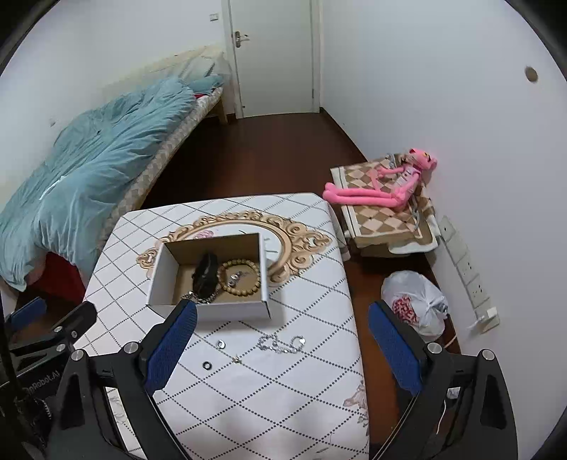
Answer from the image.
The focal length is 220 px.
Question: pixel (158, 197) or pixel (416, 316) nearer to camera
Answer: Pixel (416, 316).

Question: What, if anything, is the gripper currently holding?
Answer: The gripper is not holding anything.

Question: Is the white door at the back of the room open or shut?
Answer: The white door is shut.

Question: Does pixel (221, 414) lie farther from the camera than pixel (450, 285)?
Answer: No.

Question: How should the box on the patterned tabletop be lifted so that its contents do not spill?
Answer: Keep it level and upright.

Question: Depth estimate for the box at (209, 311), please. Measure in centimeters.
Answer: Roughly 28.5 cm.

